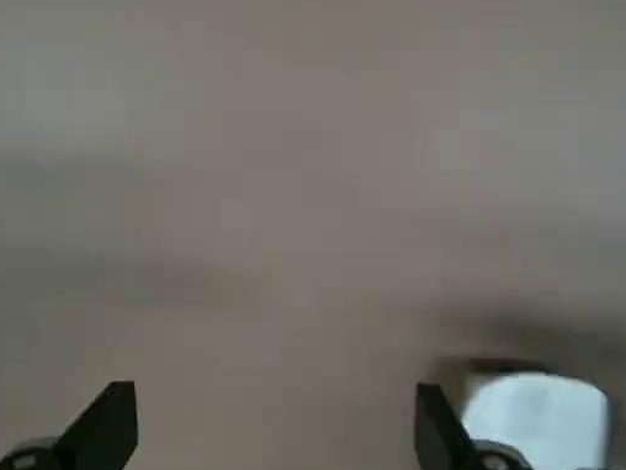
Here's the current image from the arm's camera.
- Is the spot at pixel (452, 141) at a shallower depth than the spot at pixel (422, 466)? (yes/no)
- No
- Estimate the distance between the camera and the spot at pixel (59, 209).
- 37.2 centimeters
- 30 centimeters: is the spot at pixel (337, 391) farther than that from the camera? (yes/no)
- Yes
